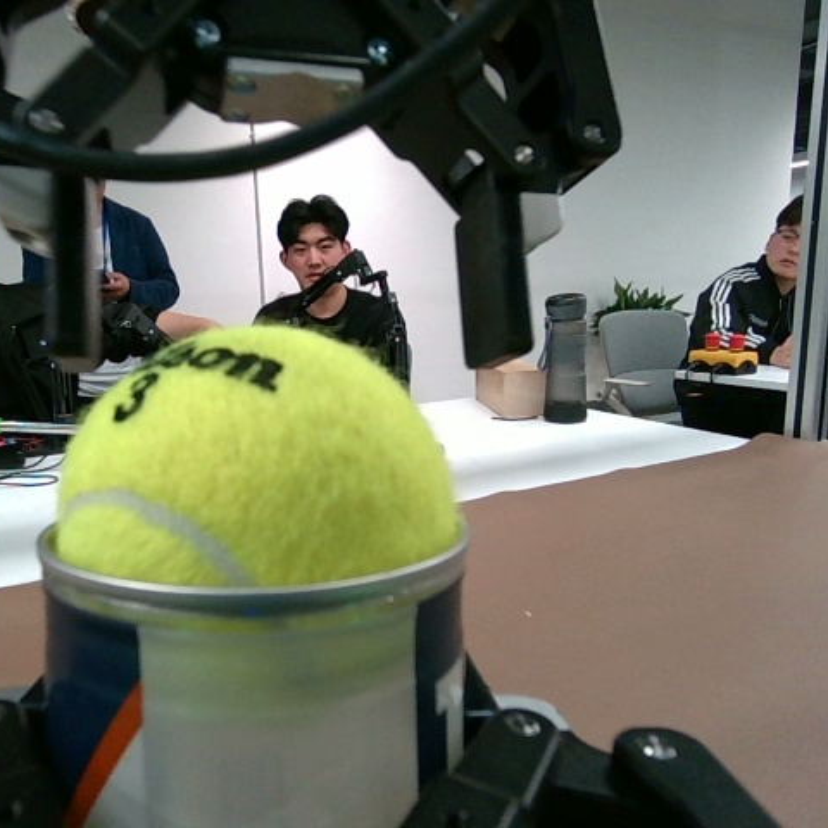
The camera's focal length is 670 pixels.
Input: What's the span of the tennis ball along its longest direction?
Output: My estimate is 5.8 centimetres.
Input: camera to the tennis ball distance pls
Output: 8.8 centimetres.
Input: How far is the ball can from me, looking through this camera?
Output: Depth: 8.5 centimetres.
